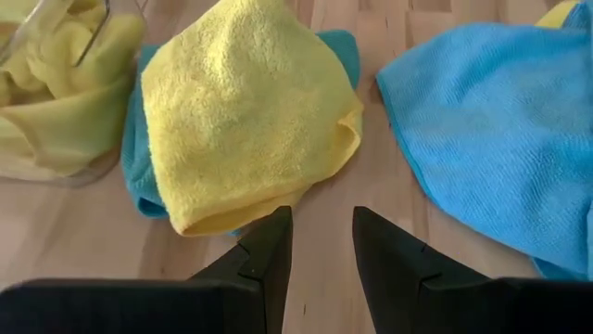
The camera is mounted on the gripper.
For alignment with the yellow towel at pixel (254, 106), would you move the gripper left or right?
Left, judging by the image.
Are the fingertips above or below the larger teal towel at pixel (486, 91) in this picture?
In the picture, the fingertips are below the larger teal towel at pixel (486, 91).
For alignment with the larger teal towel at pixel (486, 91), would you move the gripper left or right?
Right, judging by the image.
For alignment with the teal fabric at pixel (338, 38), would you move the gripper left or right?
Right, judging by the image.
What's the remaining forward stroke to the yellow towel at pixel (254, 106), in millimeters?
93 mm along the approach axis.
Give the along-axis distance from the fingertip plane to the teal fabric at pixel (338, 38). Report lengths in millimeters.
178 mm ahead.
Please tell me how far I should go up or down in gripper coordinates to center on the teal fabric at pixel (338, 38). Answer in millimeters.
The gripper should go 74 mm up.
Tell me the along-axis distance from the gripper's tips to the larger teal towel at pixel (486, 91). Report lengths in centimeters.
About 11.7 cm along the axis.
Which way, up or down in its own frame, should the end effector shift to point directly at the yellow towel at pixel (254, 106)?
Move up.
